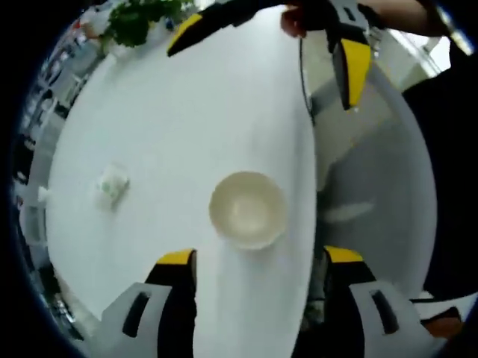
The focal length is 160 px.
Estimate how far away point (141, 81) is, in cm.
31.3
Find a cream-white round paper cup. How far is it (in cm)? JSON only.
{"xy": [248, 210], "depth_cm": 15.3}
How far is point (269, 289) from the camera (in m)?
0.22
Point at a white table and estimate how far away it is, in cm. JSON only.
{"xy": [172, 127], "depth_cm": 27.6}
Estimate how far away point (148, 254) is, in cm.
22.3
